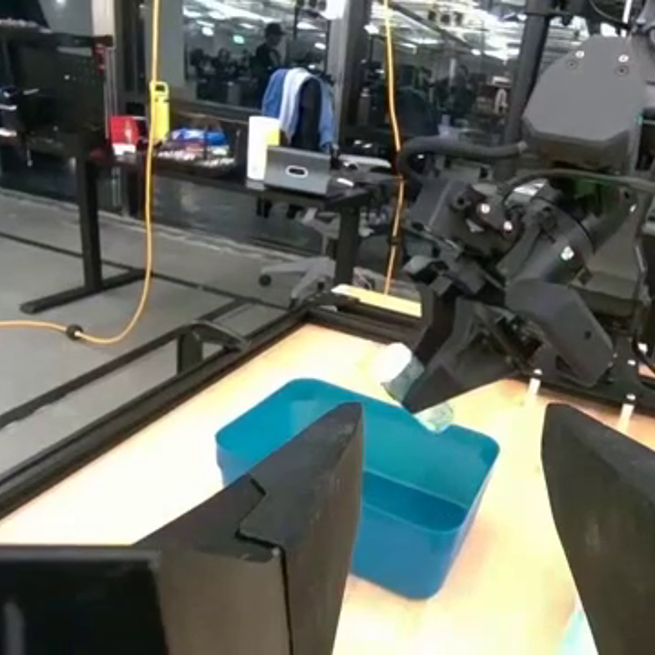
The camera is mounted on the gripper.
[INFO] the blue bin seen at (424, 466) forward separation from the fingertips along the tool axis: 0.327 m
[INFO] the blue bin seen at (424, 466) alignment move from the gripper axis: 0.010 m to the right, then 0.217 m down
